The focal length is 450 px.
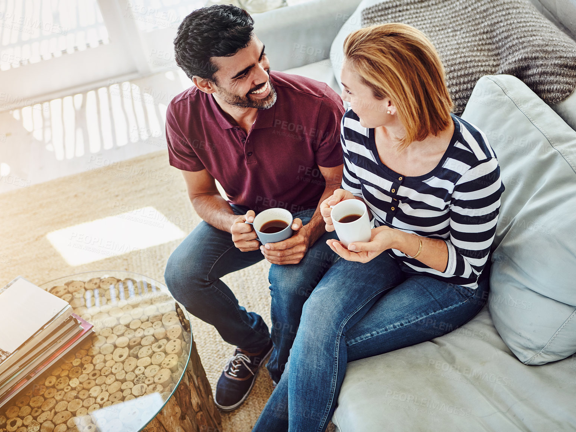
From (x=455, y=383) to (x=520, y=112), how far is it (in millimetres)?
719

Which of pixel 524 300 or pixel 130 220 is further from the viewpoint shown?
pixel 130 220

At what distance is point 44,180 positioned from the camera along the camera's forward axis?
8.73 ft

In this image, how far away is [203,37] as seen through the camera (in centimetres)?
122

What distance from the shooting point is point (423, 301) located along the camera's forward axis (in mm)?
1188

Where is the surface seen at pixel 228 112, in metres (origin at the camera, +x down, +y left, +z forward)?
(-0.32, 0.18, 1.40)

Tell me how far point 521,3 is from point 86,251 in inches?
82.4

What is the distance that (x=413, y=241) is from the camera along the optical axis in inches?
44.6

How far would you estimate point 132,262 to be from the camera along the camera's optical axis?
6.93ft

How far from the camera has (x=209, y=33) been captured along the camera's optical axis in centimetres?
122

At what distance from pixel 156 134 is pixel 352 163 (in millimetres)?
1927

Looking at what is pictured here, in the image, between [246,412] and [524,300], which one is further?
[246,412]

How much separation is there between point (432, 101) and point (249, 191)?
2.27 ft

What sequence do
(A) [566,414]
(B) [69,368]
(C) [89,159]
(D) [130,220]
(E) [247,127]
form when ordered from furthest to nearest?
(C) [89,159] → (D) [130,220] → (E) [247,127] → (B) [69,368] → (A) [566,414]

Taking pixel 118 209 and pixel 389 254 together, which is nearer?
pixel 389 254

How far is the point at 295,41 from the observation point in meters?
2.07

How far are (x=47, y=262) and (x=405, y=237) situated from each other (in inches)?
70.3

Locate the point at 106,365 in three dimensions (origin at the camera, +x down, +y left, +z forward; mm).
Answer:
(394, 477, 1206)

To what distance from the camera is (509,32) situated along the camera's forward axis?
1467 mm

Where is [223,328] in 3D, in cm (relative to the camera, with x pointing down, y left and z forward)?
(38, 22, 154)

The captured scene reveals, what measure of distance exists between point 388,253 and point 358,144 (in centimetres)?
33

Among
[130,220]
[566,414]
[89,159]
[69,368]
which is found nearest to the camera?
[566,414]

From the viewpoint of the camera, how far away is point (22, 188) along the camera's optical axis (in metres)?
2.63
